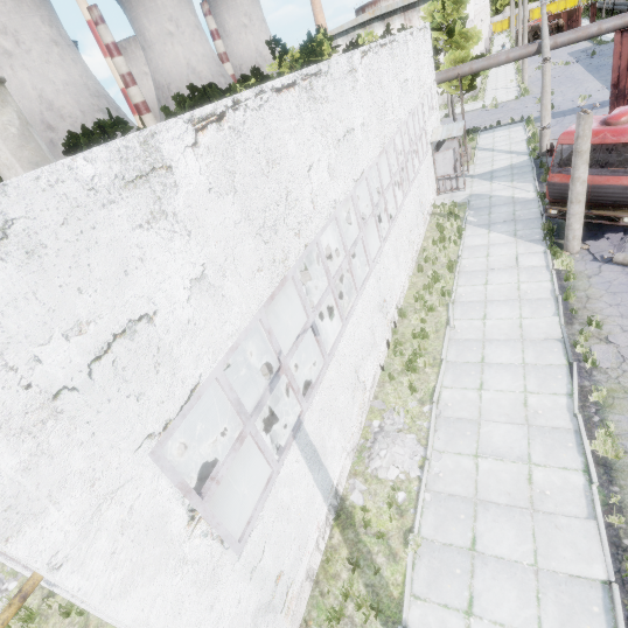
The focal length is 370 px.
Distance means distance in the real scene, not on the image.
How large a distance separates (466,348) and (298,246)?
6.69 meters

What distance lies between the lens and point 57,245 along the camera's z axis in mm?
3268

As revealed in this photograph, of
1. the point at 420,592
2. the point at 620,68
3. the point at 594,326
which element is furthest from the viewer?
the point at 620,68

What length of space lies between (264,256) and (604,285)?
11117mm

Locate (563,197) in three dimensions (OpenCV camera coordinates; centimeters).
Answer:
(864, -403, 1306)

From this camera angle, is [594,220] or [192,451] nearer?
[192,451]

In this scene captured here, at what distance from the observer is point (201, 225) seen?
15.8ft

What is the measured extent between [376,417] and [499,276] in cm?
735

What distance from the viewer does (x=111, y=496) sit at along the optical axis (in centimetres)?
364

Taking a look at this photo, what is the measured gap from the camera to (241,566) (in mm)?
5334

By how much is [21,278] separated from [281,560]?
5828mm

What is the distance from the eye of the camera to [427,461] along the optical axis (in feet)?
27.7

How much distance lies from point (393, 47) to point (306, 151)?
31.2 ft

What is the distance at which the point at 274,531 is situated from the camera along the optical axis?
6.12 metres

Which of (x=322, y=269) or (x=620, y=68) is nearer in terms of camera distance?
(x=322, y=269)

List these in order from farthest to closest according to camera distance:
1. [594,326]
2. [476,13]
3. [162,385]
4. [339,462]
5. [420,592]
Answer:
[476,13] > [594,326] > [339,462] > [420,592] > [162,385]

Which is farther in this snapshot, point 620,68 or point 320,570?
point 620,68

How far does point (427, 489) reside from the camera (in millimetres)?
8060

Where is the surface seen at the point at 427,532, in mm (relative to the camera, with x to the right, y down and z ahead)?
(2248, 4332, 7370)

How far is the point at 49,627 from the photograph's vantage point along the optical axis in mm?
8069

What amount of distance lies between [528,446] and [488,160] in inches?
820

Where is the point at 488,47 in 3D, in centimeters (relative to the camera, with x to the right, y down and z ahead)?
(2658, -4068, 5753)

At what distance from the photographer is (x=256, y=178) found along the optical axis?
19.4 feet
